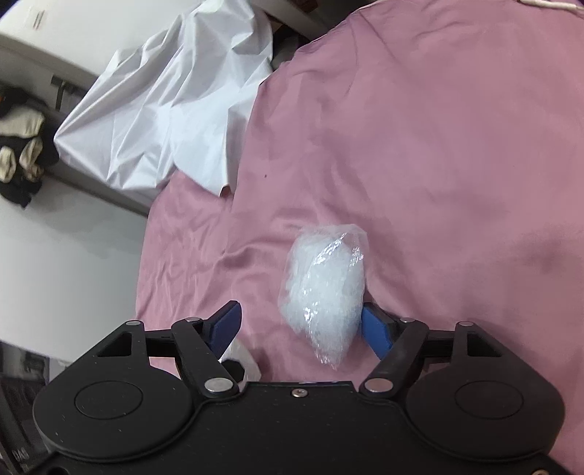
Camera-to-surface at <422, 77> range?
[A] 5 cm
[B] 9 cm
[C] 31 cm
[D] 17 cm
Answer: D
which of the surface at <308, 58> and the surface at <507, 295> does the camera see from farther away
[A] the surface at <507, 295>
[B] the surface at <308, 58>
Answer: B
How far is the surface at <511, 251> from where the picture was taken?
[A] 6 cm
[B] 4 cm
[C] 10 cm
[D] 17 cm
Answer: C
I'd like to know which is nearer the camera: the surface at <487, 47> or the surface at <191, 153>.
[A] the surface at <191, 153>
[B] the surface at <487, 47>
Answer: B
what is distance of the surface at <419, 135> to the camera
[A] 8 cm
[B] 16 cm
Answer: B
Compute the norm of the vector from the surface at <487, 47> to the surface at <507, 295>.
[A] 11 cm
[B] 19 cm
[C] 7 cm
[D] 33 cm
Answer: B
